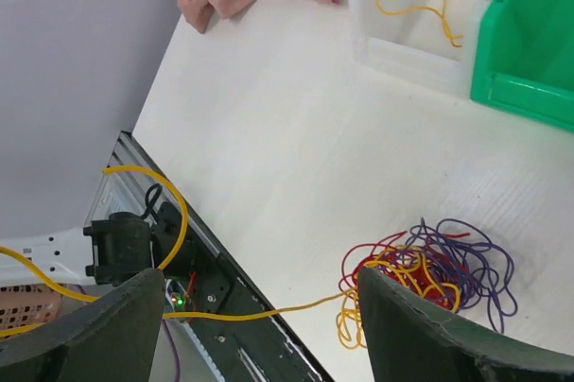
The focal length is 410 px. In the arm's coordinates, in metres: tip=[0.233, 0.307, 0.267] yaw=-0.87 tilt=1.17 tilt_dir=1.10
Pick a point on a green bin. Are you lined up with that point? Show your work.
Green bin: pixel (569, 68)
Where the gripper would land, going straight down: (460, 277)
Error right in the image ≈ 0.081 m
Error up in the image ≈ 0.153 m
Image right, in the arm's axes = (cos(yaw), sin(yaw)) = (cos(-0.87), sin(-0.87)) = (0.645, -0.764)
Image up, in the arm's axes = (-sin(yaw), cos(yaw)) = (0.764, 0.645)
Move = error right * image right + error up * image up = 0.081 * (0.645, -0.764) + 0.153 * (0.764, 0.645) = (0.169, 0.037) m
New position = tip + move = (0.233, 0.307) + (0.169, 0.037) = (0.402, 0.344) m
Length of the move = sqrt(0.169^2 + 0.037^2) = 0.173 m
Lined up (within 0.02 m)? 0.173 >= 0.02, so no
